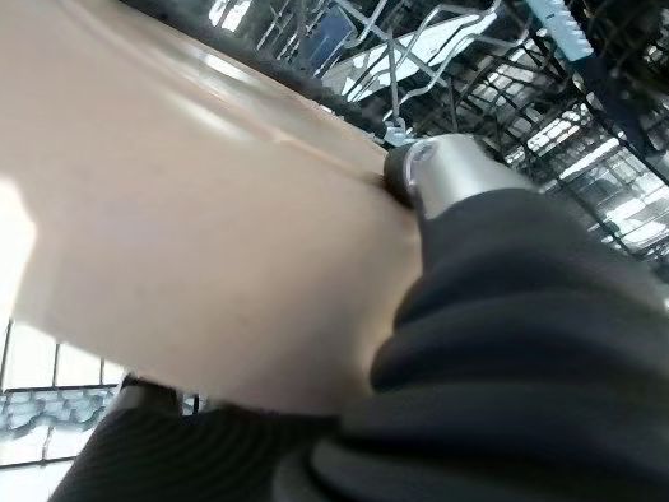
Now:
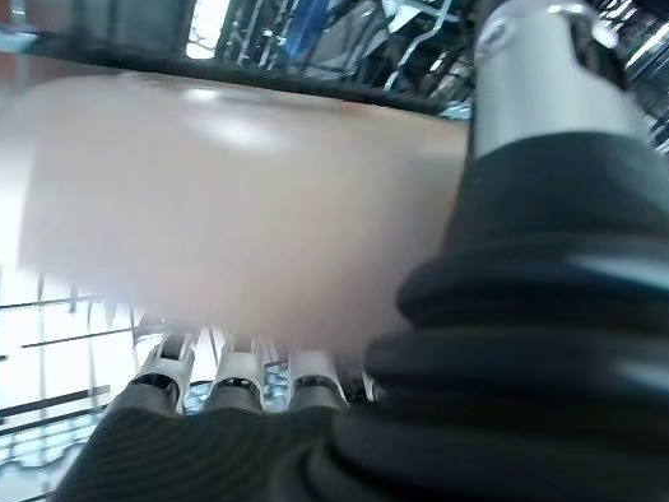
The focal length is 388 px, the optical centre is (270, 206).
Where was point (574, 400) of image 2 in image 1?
on the gripper
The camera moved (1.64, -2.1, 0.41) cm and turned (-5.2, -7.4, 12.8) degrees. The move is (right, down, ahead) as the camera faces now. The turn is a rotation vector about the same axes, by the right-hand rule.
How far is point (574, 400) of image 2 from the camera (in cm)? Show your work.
Same point in image 1: it moves with the camera, so can't triangulate
Estimated depth ≈ 4.2 cm
